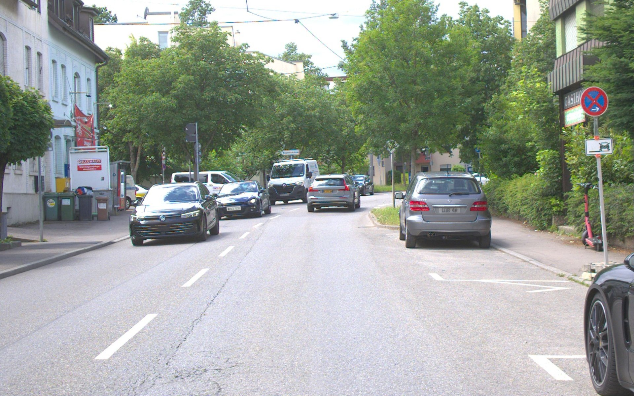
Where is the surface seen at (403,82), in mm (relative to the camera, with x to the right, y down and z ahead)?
(2799, -3534, 35979)

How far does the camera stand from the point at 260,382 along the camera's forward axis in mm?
8093

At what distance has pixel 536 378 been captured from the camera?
824cm

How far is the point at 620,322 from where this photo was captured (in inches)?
286

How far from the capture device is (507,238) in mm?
24961

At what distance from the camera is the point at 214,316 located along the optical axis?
39.2ft

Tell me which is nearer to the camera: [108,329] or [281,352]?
[281,352]

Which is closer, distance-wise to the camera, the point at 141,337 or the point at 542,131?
the point at 141,337

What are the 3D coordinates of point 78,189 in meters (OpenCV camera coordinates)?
(-8.94, -0.17, 42.70)

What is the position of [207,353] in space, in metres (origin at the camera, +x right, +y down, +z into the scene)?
(-0.90, 1.32, 9.47)

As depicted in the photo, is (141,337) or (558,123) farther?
(558,123)

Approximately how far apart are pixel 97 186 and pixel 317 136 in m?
36.4

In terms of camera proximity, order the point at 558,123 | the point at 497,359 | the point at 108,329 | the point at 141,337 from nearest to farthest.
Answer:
the point at 497,359 → the point at 141,337 → the point at 108,329 → the point at 558,123

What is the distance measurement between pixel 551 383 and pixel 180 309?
5.50 meters

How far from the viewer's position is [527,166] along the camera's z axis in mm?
33628

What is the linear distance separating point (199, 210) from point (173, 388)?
1987 cm

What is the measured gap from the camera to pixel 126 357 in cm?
936

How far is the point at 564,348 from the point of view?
32.0 ft

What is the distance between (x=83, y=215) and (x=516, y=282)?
29511 mm

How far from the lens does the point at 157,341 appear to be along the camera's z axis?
10093 mm

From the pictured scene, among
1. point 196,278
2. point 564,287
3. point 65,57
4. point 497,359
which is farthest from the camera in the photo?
point 65,57

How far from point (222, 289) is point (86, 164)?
33434 millimetres

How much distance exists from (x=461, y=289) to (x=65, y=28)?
34554 millimetres
